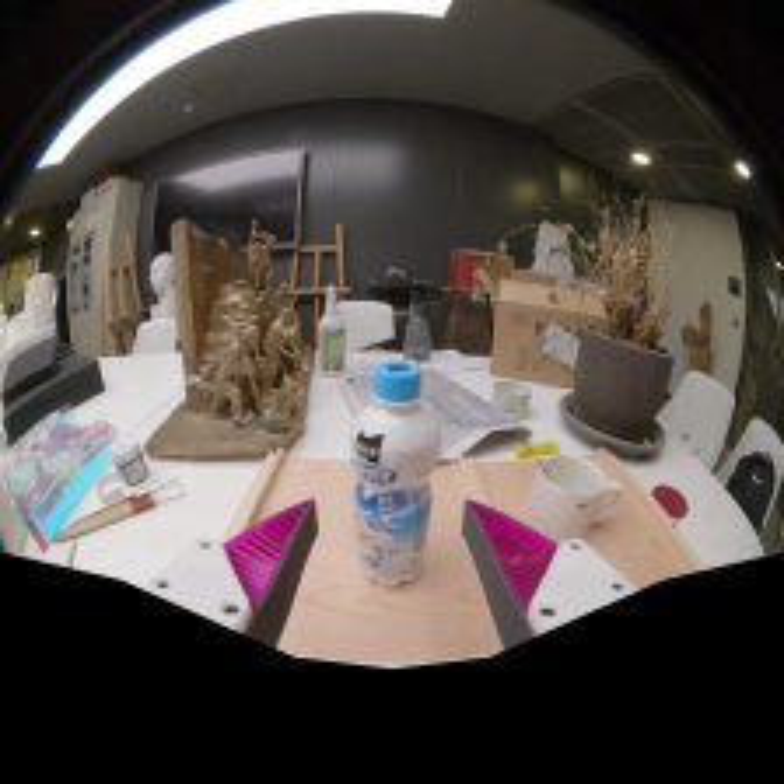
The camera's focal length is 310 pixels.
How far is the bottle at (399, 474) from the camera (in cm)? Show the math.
Actual size ≈ 4.7 cm
Opposite edges: (358, 474), (428, 474)
Size in pixels = 428 − 358 = 70 px
Distance = focal length × actual size / size in pixels = 310 × 4.7 / 70 = 20.8 cm
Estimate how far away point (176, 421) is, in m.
0.449
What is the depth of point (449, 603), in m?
0.228
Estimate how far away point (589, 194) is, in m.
2.308
